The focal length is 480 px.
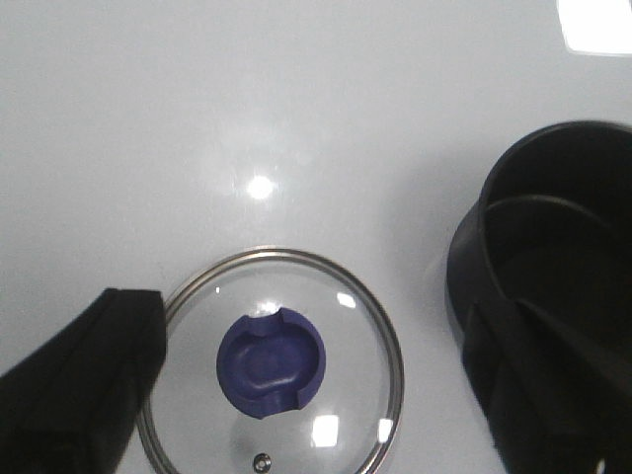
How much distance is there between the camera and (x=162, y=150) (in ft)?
1.292

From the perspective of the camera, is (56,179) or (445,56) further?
(445,56)

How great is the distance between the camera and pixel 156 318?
9.5cm

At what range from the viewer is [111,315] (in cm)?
9.1

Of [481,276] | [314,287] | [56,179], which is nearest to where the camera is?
[481,276]

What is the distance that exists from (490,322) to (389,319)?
0.815 ft

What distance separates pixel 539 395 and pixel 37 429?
2.87 inches

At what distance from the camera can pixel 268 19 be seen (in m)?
0.461

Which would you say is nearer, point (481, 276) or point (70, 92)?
point (481, 276)

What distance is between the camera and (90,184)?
0.377m

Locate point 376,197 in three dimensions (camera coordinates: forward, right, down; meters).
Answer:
(0.387, 0.048, -0.014)

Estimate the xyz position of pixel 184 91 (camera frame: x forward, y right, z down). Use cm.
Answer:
(42.1, -11.5, -10.7)

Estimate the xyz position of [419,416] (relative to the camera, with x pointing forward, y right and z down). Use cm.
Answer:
(31.8, 6.7, 13.1)

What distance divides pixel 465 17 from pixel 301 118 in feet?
0.665

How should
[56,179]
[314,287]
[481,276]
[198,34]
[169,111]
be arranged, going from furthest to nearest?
[198,34]
[169,111]
[56,179]
[314,287]
[481,276]

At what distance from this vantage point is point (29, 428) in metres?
0.065

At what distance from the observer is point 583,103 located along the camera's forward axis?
0.438 m

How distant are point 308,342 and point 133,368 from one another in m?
0.206

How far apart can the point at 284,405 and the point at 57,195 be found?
0.239 meters

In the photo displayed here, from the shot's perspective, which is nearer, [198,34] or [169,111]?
[169,111]

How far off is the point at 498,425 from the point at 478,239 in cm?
21.2

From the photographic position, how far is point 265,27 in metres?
0.457

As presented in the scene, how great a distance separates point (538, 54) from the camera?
461mm
